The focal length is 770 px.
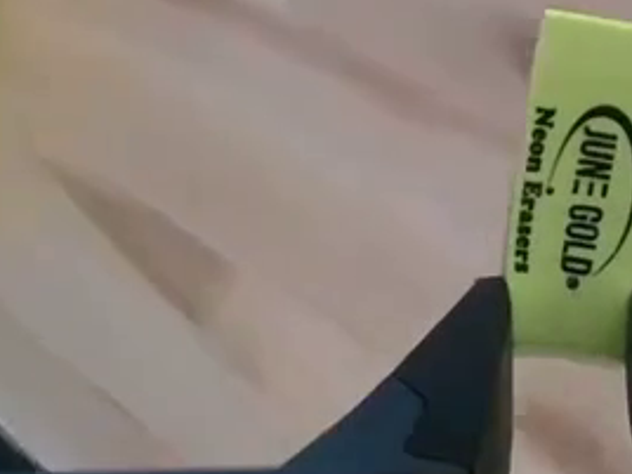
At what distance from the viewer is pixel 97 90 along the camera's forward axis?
35.0 cm

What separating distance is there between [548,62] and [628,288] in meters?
0.032

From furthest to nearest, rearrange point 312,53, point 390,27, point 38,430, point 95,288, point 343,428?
1. point 38,430
2. point 95,288
3. point 312,53
4. point 390,27
5. point 343,428

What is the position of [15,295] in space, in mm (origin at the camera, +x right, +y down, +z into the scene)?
(-131, 25, 389)

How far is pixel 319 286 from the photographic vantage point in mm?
285

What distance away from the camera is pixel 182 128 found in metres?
0.322

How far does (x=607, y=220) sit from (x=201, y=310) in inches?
9.48

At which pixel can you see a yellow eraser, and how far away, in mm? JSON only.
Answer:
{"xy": [600, 180], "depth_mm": 94}

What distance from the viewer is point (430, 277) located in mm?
256

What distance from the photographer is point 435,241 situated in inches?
10.03

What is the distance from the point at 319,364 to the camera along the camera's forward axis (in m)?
0.286

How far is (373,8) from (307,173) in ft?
0.209

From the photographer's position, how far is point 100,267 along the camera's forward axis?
1.160ft

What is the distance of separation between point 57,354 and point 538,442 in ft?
0.737

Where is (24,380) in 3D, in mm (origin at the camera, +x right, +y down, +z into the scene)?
(-125, 63, 387)

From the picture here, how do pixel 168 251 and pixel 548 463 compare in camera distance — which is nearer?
pixel 548 463

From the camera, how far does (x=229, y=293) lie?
0.310 meters
